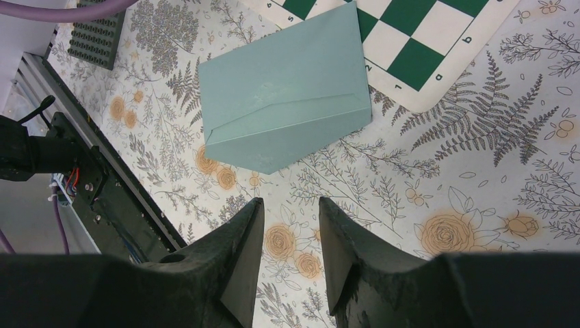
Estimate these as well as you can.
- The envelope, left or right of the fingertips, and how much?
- It comes to 0.9 cm left.
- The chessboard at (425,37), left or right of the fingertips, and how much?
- It comes to 12.2 cm right.
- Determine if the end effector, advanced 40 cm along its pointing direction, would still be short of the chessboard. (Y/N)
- N.
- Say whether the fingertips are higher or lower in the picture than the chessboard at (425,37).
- The fingertips are lower in the picture.
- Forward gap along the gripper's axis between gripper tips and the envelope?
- Around 20.3 cm to go.
